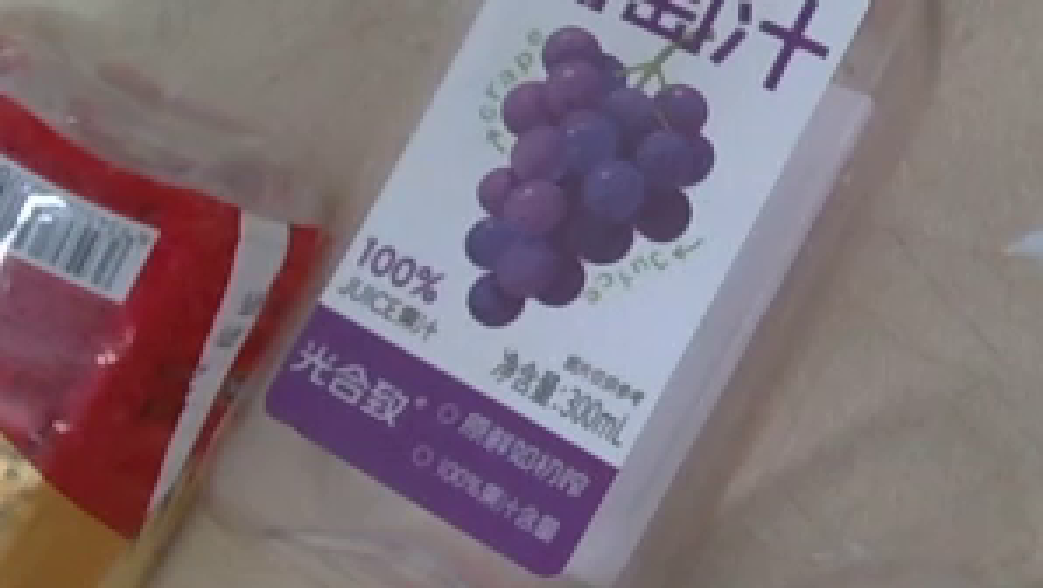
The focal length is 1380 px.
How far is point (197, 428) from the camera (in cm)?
20.7
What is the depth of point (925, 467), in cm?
21.7
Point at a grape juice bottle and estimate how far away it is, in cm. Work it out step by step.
Pixel: (491, 442)
Edge pixels: (458, 46), (831, 253)
Size in pixels = √((831 - 458)² + (253 - 46)²) = 427 px
True size ≈ 6.2 cm
Depth = focal length · true size / size in pixels = 1380 · 6.2 / 427 = 20.0 cm
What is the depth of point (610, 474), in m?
0.19
